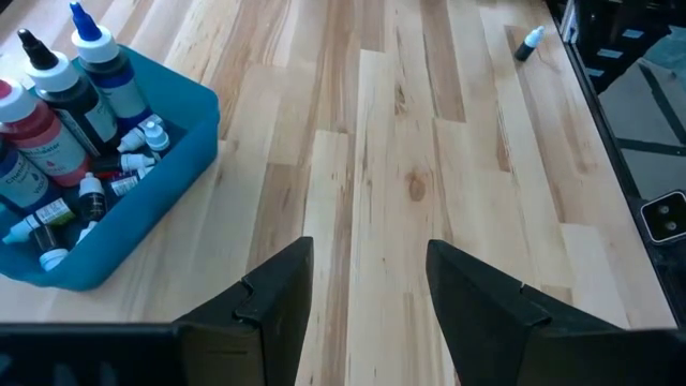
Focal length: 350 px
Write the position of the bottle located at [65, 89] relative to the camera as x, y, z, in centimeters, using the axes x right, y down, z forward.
(-20.7, -7.9, 25.4)
